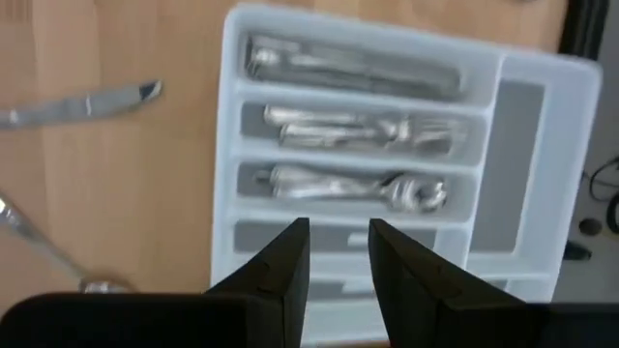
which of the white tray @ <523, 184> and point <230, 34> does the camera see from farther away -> The white tray @ <523, 184>.
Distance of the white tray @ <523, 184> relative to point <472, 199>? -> Roughly 0.111 m.
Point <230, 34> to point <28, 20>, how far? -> Roughly 0.167 m.
